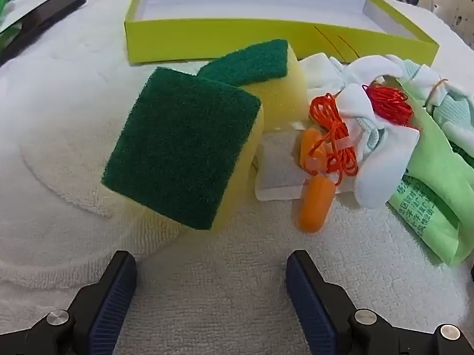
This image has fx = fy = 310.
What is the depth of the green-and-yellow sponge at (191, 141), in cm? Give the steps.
True size: about 5.4 cm
Edges: (160, 212), (218, 82)
Apparent size = sqrt((218 - 160)^2 + (212 - 82)^2) = 142 px
Distance = focal length * true size / apparent size = 310 * 5.4 / 142 = 11.8 cm
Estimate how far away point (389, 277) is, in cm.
11.5
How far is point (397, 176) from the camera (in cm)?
12.1
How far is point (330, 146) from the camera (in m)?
0.133
